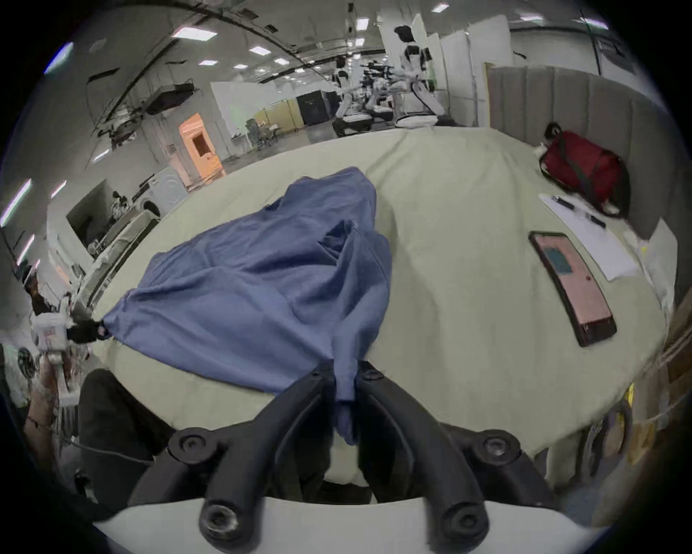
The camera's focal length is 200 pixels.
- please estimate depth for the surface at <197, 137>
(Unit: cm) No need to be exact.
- Maybe 477 centimetres.
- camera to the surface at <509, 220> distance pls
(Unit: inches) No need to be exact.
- Somewhere near 9 inches.
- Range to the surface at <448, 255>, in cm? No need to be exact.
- It's roughly 21 centimetres from the lens.
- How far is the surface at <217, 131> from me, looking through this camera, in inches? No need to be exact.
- Somewhere near 185 inches.
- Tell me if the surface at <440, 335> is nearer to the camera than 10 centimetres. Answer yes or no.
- No.
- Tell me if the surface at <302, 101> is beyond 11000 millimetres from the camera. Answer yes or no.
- No.
